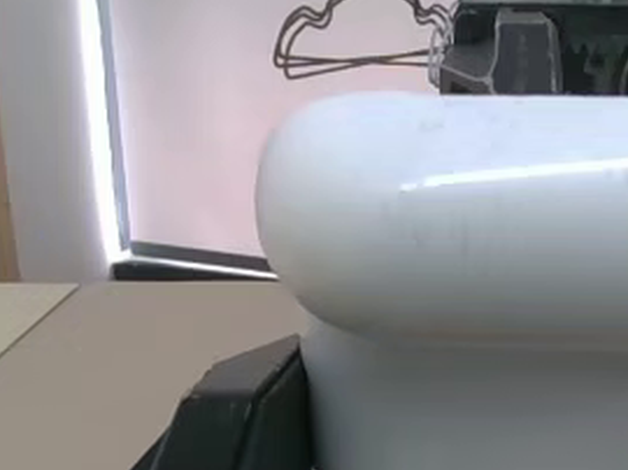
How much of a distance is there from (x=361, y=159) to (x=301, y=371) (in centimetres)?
2.7

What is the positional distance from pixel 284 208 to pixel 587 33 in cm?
8.2

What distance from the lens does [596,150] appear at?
75 mm

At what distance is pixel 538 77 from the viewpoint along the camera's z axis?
133 mm

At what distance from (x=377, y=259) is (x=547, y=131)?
0.02 meters

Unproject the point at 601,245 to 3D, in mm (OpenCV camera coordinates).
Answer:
(23, 1, 72)

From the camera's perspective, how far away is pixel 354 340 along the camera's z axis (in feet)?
0.29

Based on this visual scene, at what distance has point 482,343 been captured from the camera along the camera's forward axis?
0.264 ft

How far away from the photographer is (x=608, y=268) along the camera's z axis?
7.2cm

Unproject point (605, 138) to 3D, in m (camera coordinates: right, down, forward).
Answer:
(0.024, -0.008, 0.075)

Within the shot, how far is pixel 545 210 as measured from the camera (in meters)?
0.07

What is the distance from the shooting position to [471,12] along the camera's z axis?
14.9 cm

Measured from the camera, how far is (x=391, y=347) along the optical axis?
86mm

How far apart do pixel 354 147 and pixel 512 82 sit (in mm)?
62

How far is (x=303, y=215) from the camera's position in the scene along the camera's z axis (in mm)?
79

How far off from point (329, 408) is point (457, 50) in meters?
0.08

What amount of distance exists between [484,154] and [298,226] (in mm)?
17

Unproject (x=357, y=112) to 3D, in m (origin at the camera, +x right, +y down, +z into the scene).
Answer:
(0.004, -0.011, 0.083)
